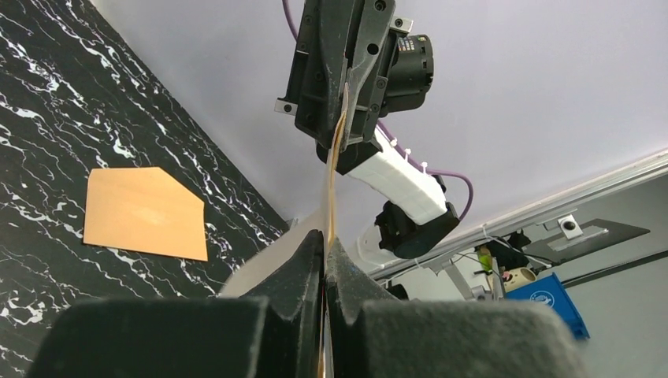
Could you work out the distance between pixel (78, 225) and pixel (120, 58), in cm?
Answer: 40.4
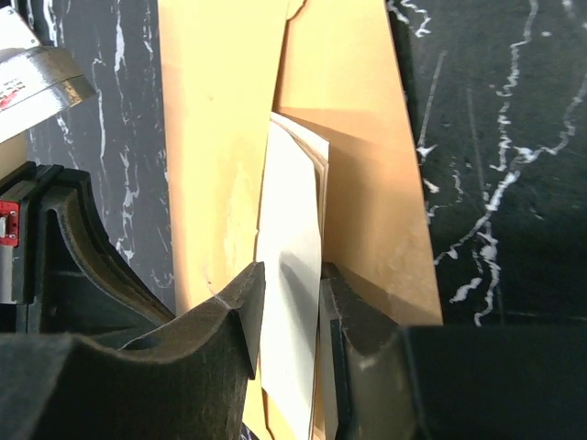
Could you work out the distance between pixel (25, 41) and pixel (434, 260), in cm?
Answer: 17.4
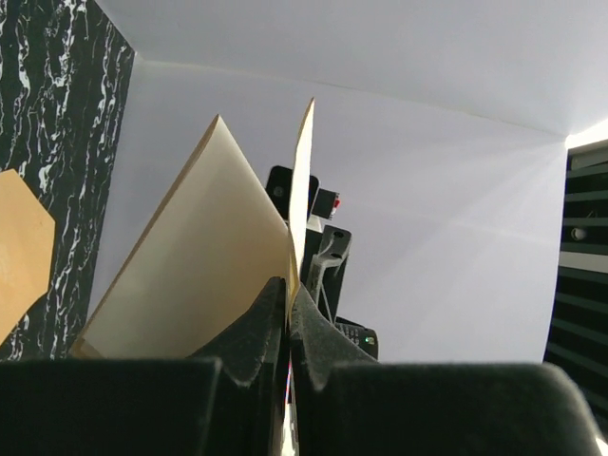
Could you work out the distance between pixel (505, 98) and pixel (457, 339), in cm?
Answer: 49.6
